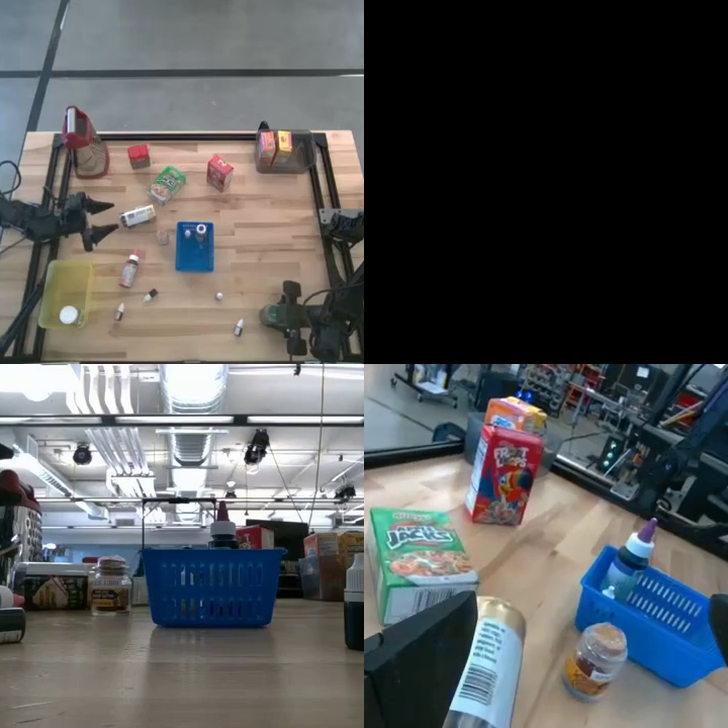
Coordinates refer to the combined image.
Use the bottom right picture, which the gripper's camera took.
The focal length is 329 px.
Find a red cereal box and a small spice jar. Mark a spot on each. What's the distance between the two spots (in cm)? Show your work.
Red cereal box: at (504, 475), depth ≈ 48.2 cm
Small spice jar: at (593, 657), depth ≈ 29.0 cm
Difference across the image ≈ 23.4 cm
Depth difference = 48.2 − 29.0 = 19.2 cm
Distance = √(difference across the image² + depth difference²) = √(23.4² + 19.2²) = 30.3 cm
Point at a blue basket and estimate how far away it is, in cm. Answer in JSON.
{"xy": [663, 617], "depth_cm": 45.6}
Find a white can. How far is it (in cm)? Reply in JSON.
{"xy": [486, 657], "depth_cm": 22.4}
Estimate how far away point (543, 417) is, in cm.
67.4
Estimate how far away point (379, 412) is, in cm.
306.8
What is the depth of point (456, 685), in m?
0.093
